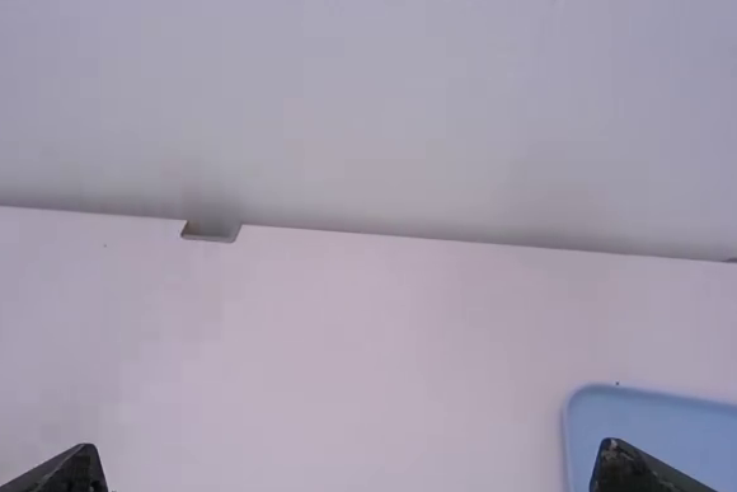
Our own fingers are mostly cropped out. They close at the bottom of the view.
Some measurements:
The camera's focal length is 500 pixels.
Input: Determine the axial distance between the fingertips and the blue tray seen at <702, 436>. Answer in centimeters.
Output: 22.6 cm
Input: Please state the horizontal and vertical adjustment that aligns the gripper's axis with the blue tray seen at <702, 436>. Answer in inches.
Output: right by 10.9 in / down by 7.9 in
